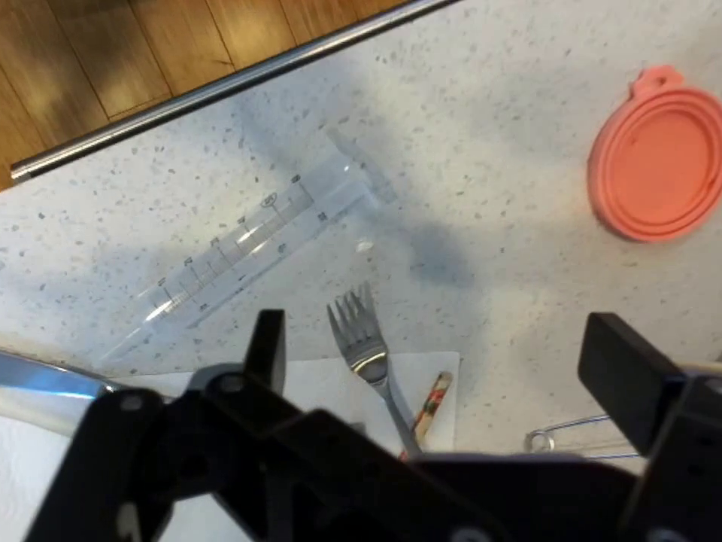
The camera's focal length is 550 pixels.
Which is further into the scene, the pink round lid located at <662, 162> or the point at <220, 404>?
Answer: pink round lid located at <662, 162>
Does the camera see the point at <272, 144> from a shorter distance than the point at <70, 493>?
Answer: no
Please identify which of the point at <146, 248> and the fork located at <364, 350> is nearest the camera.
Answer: point at <146, 248>
